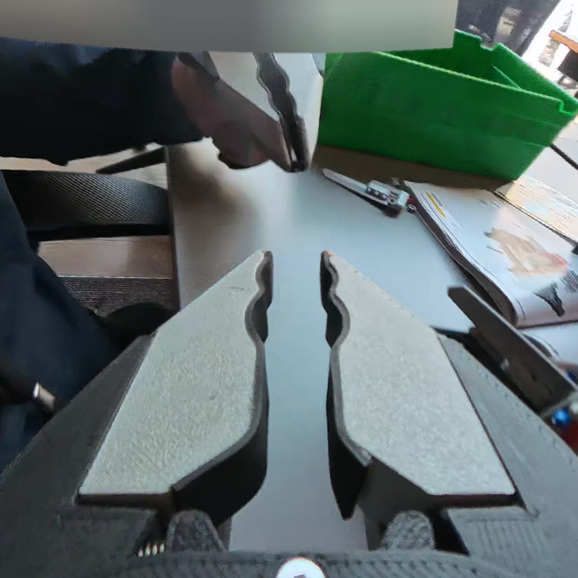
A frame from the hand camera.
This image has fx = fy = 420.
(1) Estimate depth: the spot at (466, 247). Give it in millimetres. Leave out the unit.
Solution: 372
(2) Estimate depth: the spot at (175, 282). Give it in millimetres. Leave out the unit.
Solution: 284
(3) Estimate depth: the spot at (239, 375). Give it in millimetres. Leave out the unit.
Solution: 85
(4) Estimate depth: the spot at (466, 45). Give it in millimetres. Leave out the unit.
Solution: 586
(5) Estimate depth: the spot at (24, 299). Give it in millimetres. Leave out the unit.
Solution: 242
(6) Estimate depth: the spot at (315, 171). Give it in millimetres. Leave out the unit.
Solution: 420
